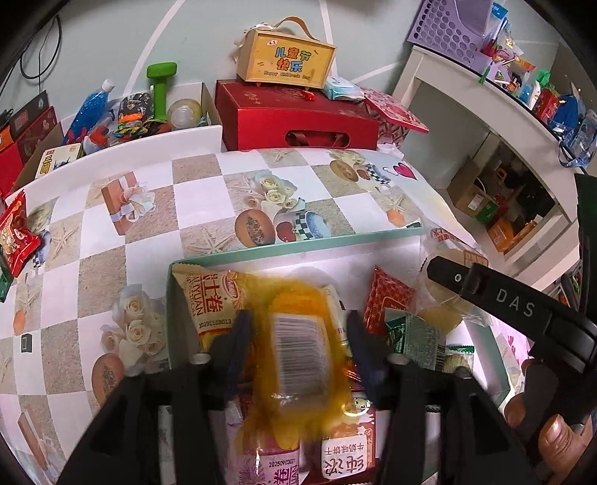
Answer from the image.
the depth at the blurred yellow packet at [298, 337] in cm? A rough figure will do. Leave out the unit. 11
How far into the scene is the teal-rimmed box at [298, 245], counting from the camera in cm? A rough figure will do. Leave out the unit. 20
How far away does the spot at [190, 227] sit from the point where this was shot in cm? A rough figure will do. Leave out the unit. 22
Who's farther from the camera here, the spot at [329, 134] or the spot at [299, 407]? spot at [329, 134]
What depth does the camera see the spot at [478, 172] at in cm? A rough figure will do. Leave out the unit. 114
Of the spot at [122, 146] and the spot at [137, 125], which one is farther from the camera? spot at [137, 125]
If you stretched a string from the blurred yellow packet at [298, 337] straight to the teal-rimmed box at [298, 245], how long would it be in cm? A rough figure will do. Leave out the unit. 10
